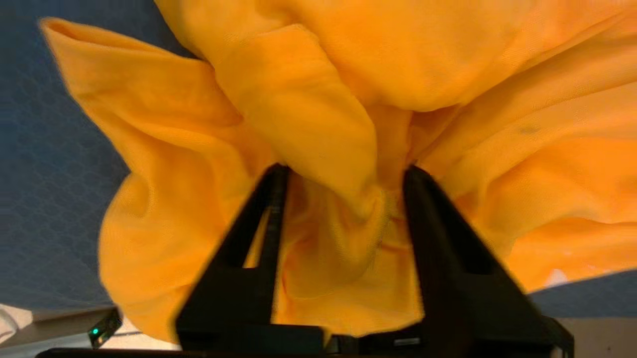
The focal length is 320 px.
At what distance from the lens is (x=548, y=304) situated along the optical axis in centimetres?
20.2

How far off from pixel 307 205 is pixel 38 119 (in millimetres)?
125

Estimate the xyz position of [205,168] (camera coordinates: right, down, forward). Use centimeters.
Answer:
(-5.3, -0.7, 15.0)

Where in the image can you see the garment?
(299, 99)

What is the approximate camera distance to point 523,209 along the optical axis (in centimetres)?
13.2

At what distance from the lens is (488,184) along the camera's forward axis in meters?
0.13

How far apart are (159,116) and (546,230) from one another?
18.3 centimetres

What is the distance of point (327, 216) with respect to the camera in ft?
0.43

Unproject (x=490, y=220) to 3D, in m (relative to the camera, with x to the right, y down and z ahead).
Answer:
(0.073, 0.016, 0.137)

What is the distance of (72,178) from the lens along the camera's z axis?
15.2 centimetres

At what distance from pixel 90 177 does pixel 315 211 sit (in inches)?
4.34

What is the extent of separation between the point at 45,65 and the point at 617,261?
0.915 ft

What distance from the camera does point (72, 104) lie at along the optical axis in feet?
0.46

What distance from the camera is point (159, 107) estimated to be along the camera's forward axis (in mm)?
135

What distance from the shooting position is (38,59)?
13.5 cm
